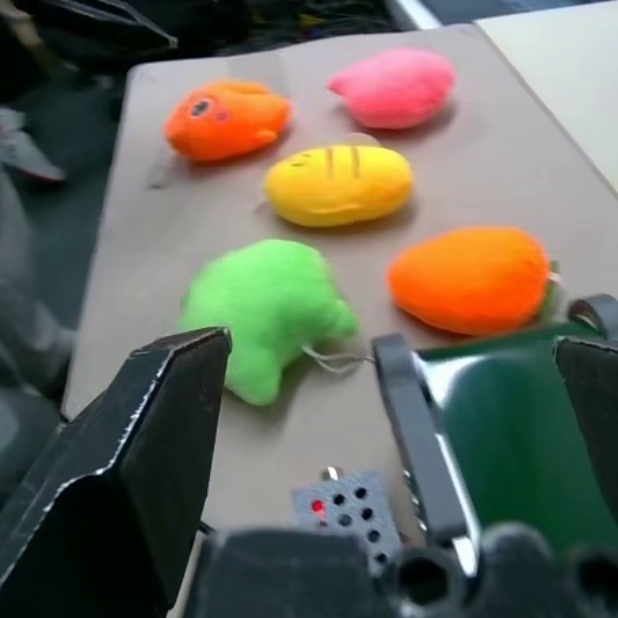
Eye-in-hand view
**how long is the thing, the toy near (x=224, y=121)**
10.7 centimetres

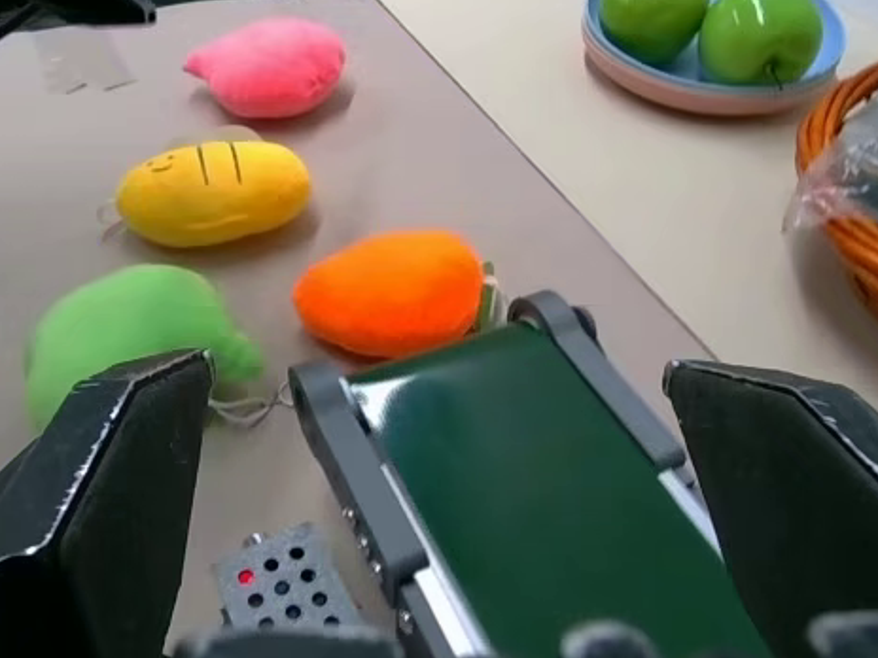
**how long is the thing, the pink plush near (x=267, y=67)**
10.9 centimetres

